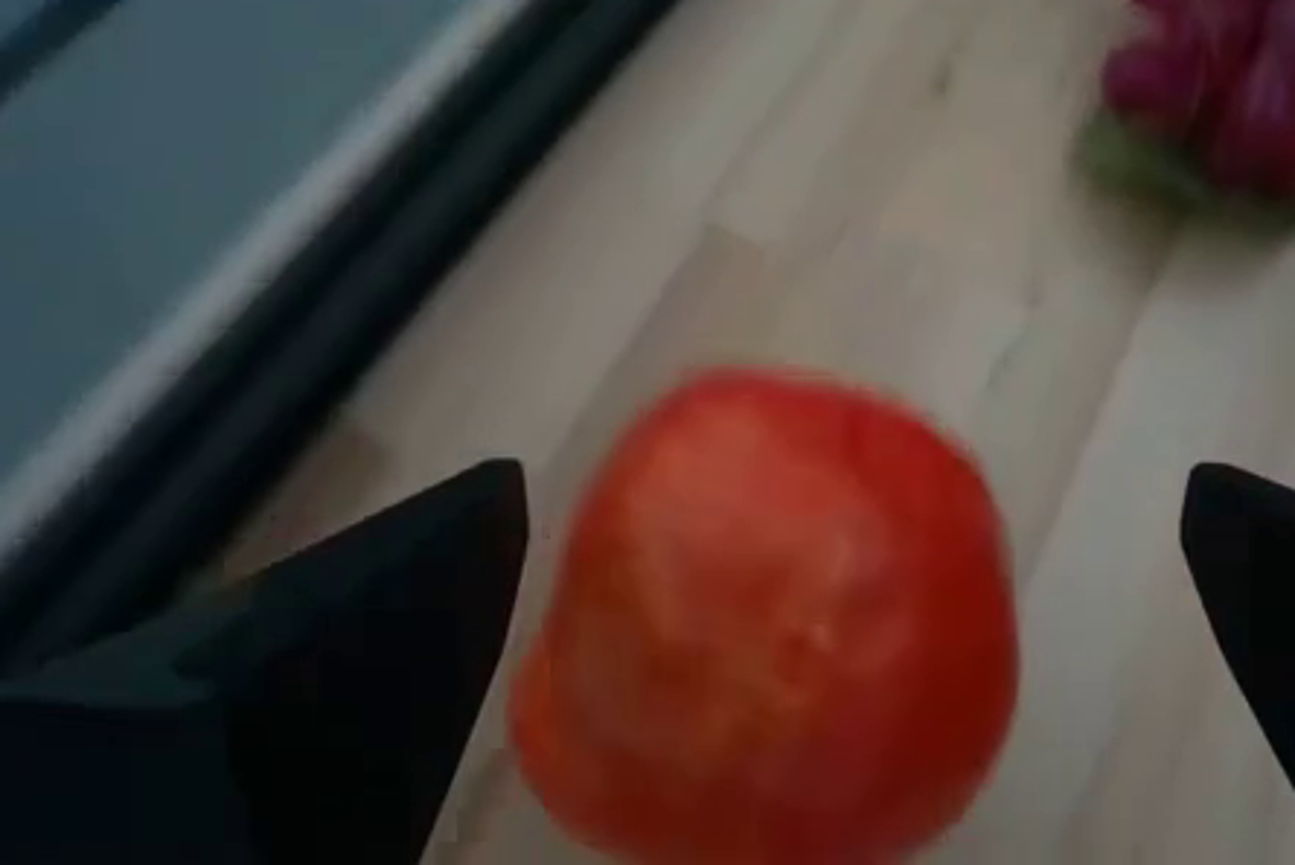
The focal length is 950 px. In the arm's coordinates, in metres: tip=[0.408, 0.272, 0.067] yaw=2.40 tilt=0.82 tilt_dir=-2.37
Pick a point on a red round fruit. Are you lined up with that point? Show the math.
Red round fruit: pixel (766, 688)
Going straight down, the gripper lands at: (821, 631)
Error right in the image ≈ -0.012 m
Error up in the image ≈ -0.018 m
Image right, in the arm's axes = (cos(yaw), sin(yaw)) = (cos(2.40), sin(2.40)) = (-0.737, 0.675)
Image up, in the arm's axes = (-sin(yaw), cos(yaw)) = (-0.675, -0.737)
Move = error right * image right + error up * image up = -0.012 * (-0.737, 0.675) + (-0.018) * (-0.675, -0.737) = (0.021, 0.005) m
Target = tip + move = (0.408, 0.272) + (0.021, 0.005) = (0.429, 0.277) m
Length of the move = sqrt(0.021^2 + 0.005^2) = 0.022 m
Lined up (within 0.02 m)? 0.022 >= 0.02, so no
